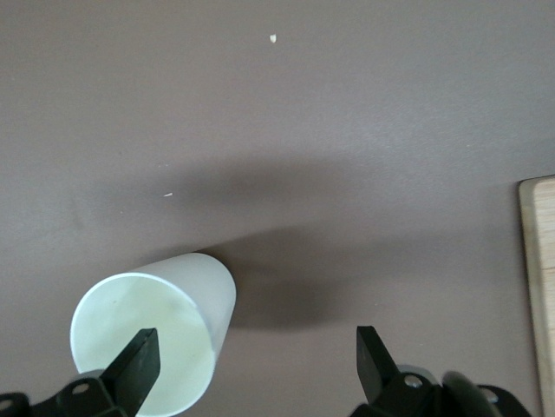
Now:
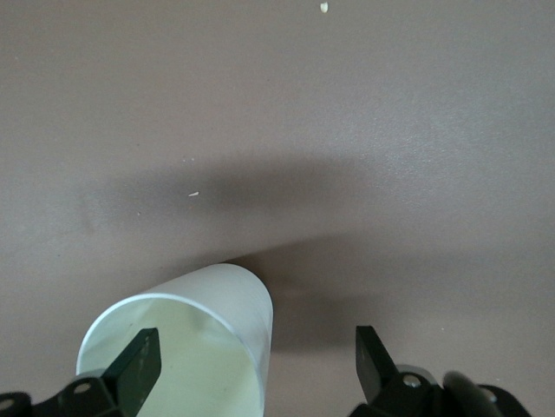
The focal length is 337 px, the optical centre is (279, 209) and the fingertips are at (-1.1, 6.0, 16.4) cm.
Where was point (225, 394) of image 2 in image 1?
[193, 359]
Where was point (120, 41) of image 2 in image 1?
[103, 64]
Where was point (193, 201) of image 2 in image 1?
[168, 200]
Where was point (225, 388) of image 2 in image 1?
[193, 355]
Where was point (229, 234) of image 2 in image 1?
[200, 228]
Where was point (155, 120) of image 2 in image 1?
[134, 131]
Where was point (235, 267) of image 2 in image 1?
[205, 255]
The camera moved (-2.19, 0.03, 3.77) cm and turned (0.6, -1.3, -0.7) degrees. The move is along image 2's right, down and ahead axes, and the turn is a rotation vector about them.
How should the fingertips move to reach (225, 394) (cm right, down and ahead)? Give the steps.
In image 1: (193, 359)
Lens distortion: small
Corrected for the turn = (193, 359) rotated by (-0.6, 1.3, 0.7) degrees = (199, 361)
Disparity in y = 361 - 394 = -33 px
Pixels from centre = 361 - 209 = 152 px
Depth = (focal length × move down - pixels from centre × move ahead) / disparity = (337 × 0.03 - 152 × 3.77) / (-33) = (10.11 - 573.04) / (-33) = -562.93 / (-33) = 17.1 cm
Right of the camera = (x - centre x) × depth / focal length = (225 - 279) × 17.1 / 337 = -2.7 cm
Down from the camera = (y - centre y) × depth / focal length = (394 - 209) × 17.1 / 337 = 9.4 cm
From the fingertips = (right, down, depth) - fingertips = (-2.7, 9.4, 17.1) - (-1.1, 6.0, 16.4) = (-1.6, 3.4, 0.7) cm
Between the fingers? no
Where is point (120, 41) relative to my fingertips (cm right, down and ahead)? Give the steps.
In image 1: (103, 64)
Lens distortion: small
Corrected for the turn = (103, 64) rotated by (-0.6, 1.3, 0.7) degrees = (115, 68)
Disparity in y = 68 - 41 = 27 px
Pixels from centre = 68 - 209 = -141 px
Depth = (focal length × move down - pixels from centre × move ahead) / disparity = (337 × 0.03 - (-141) × 3.77) / 27 = (10.11 - (-531.57)) / 27 = 541.68 / 27 = 20.1 cm
Right of the camera ≈ -9.6 cm
Down from the camera ≈ -10.2 cm
From the fingertips = (right, down, depth) - fingertips = (-9.6, -10.2, 20.1) - (-1.1, 6.0, 16.4) = (-8.5, -16.2, 3.7) cm
Between the fingers? no
